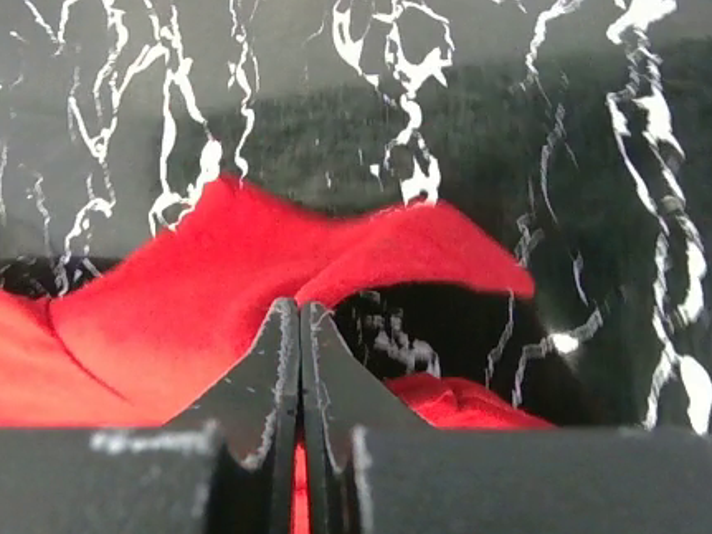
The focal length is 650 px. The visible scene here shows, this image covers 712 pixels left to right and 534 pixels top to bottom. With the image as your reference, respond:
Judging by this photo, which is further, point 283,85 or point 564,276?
point 283,85

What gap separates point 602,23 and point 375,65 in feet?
0.292

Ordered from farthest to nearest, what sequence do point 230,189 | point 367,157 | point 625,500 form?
point 230,189 > point 367,157 > point 625,500

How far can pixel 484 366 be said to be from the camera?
0.273 metres

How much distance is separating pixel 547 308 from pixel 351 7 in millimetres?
150

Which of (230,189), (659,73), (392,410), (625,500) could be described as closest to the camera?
(625,500)

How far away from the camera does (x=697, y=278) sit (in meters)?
0.241

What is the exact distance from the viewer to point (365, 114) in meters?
0.278

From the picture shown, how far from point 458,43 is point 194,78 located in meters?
0.130

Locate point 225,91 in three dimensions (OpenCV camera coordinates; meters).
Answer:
(-0.063, -0.084, 0.303)

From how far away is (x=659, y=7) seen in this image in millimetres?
233

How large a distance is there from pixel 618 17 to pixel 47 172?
0.296 meters

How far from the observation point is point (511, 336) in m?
0.267

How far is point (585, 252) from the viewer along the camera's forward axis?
0.830 ft

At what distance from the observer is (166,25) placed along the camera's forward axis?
1.020ft

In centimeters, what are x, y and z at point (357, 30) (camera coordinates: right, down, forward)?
(0.0, -10.2, 27.5)

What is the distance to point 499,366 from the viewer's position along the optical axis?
0.270 metres

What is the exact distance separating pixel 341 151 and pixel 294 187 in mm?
28

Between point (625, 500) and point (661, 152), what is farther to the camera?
point (661, 152)

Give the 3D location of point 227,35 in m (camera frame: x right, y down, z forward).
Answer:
(-0.062, -0.110, 0.299)

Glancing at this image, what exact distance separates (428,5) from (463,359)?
0.147 m

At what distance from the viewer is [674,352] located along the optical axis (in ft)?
0.808

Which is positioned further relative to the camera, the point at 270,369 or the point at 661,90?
the point at 661,90
